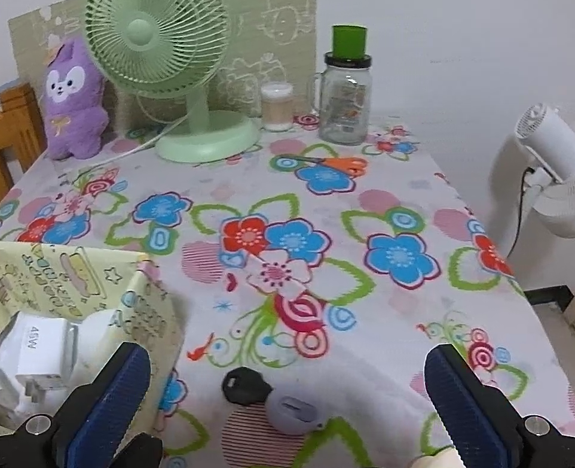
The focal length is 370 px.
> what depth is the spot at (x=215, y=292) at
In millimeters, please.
The depth of the spot at (x=215, y=292) is 333 millimeters.
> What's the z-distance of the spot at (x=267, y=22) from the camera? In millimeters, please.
From where the picture was taken, the spot at (x=267, y=22) is about 567 millimeters away.
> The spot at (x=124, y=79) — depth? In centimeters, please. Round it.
The z-distance from the camera to the spot at (x=124, y=79) is 43 centimeters.
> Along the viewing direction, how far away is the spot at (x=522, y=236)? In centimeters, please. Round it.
The spot at (x=522, y=236) appears at a camera distance of 94 centimeters.
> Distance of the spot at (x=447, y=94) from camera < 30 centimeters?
nope
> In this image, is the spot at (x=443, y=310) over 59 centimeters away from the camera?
nope
